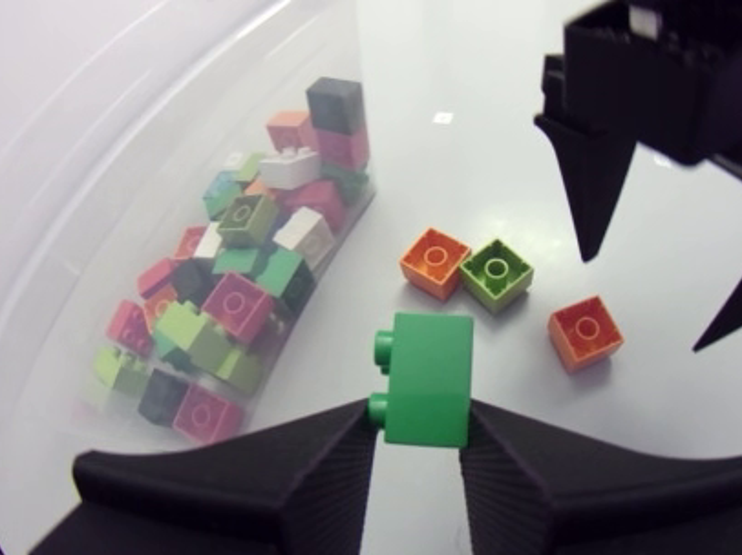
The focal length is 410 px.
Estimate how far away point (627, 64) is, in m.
0.073
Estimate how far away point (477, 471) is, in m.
0.085
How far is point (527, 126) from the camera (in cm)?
32.6
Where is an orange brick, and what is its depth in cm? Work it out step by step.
Position in the image: (430, 261)
Edge pixels: (421, 287), (449, 237)
Span in pixels = sqrt((449 - 421)^2 + (287 - 237)^2) = 57 px
True span ≈ 3.6 cm
Distance = focal length * true span / span in pixels = 410 * 3.6 / 57 = 25.9 cm
